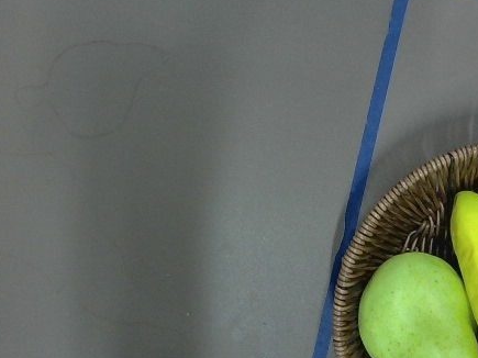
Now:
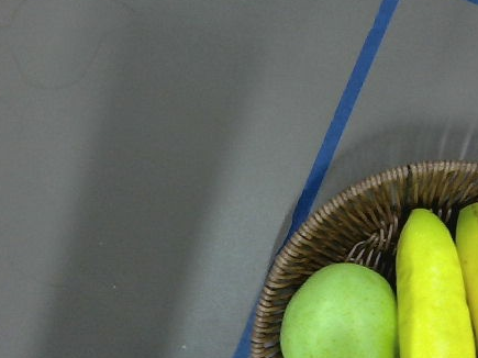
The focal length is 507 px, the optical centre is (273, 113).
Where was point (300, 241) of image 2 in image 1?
[362, 239]
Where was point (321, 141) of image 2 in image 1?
[359, 144]
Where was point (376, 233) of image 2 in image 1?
[426, 221]
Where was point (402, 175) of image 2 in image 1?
[445, 162]
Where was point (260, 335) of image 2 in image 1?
[341, 333]
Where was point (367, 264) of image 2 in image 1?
[423, 250]
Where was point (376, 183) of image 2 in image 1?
[423, 174]
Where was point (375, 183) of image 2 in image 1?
[422, 174]
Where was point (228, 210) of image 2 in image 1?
[283, 225]
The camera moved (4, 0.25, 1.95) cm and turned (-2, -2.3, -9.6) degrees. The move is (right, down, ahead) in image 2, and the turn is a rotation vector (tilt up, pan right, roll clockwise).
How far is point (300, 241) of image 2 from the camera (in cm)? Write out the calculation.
In image 1: (362, 239)
Lens distortion: small
Corrected for the turn = (362, 239) rotated by (2, 2.3, 9.6) degrees = (361, 236)
Disparity in x = 361 - 300 = 61 px
Pixels from centre = 361 - 273 = 88 px
Depth = (focal length · move right - pixels from centre · move ahead) / disparity = (507 · 4 - 88 · 1.95) / 61 = (2028 - 171.6) / 61 = 1856.4 / 61 = 30.4 cm
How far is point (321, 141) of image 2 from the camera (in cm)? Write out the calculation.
In image 1: (359, 144)
Lens distortion: small
Corrected for the turn = (359, 144) rotated by (2, 2.3, 9.6) degrees = (375, 142)
Disparity in x = 375 - 321 = 54 px
Pixels from centre = 375 - 273 = 102 px
Depth = (focal length · move right - pixels from centre · move ahead) / disparity = (507 · 4 - 102 · 1.95) / 54 = (2028 - 198.9) / 54 = 1829.1 / 54 = 33.9 cm
